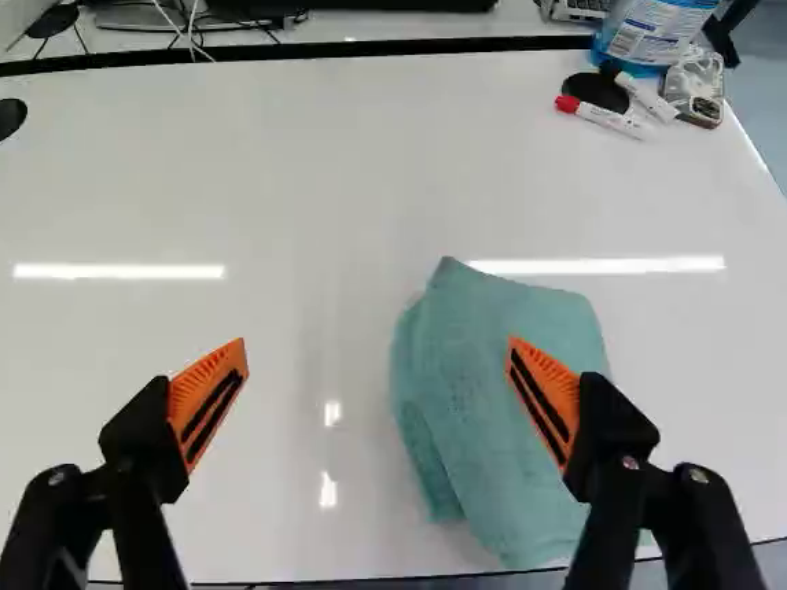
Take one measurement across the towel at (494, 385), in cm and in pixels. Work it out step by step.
Real size: about 20.6 cm
Opposite edges: (472, 534), (511, 280)
Size in the image = sqrt((511 - 472)^2 + (534 - 280)^2) = 257 px
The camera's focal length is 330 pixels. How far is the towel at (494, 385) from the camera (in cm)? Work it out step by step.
Distance = focal length * real size / size in the image = 330 * 20.6 / 257 = 26.5 cm
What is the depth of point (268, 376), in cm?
30.1
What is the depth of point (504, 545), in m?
0.228
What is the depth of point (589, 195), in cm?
37.3
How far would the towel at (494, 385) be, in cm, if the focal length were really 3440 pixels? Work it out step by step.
Distance = focal length * real size / size in the image = 3440 * 20.6 / 257 = 275.7 cm
